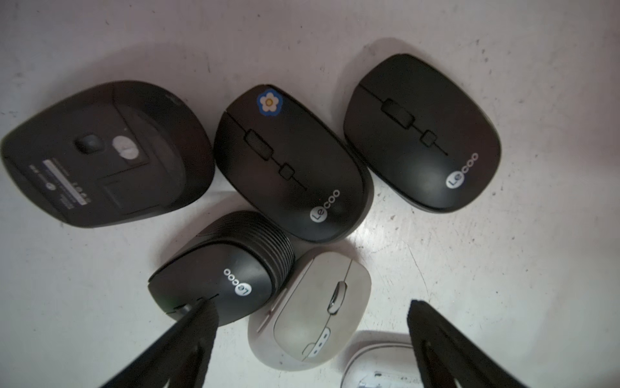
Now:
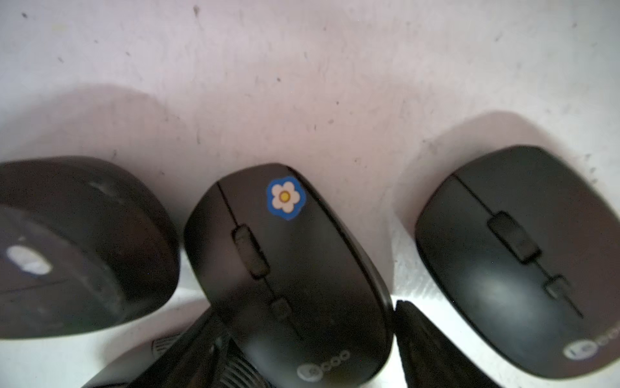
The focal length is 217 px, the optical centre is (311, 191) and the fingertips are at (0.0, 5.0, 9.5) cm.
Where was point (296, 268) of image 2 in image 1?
[289, 145]
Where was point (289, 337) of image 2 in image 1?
[297, 190]
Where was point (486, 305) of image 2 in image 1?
[393, 165]
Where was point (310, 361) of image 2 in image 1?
[316, 204]
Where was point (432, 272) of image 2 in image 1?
[359, 153]
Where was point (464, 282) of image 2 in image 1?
[377, 152]
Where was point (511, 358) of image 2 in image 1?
[419, 201]
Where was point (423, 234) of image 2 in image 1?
[348, 130]
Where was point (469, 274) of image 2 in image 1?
[378, 146]
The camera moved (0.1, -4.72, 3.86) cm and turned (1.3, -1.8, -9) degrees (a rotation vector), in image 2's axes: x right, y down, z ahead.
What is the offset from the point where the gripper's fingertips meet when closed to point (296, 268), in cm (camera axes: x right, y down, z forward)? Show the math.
In image 1: (289, 145)
Lens distortion: small, but non-square pixels can throw off triangulation
Estimated depth ≈ 7.4 cm
Right of the camera = (x - centre x) * depth / focal length = (296 - 311) * 7.4 / 217 = -0.5 cm
Down from the camera = (y - centre y) * depth / focal length = (268 - 191) * 7.4 / 217 = 2.6 cm
From the fingertips = (right, down, depth) - fingertips = (-0.5, 2.6, 7.4) - (0.0, 5.0, 9.5) = (-0.5, -2.4, -2.1) cm
Between the fingers? no
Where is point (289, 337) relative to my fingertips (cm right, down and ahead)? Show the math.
In image 1: (297, 190)
Lens distortion: small, but non-square pixels can throw off triangulation
Estimated depth ≈ 7.7 cm
Right of the camera ≈ -0.8 cm
Down from the camera ≈ 4.8 cm
From the fingertips = (right, down, depth) - fingertips = (-0.8, 4.8, 7.7) - (0.0, 5.0, 9.5) = (-0.8, -0.2, -1.8) cm
Between the fingers? maybe
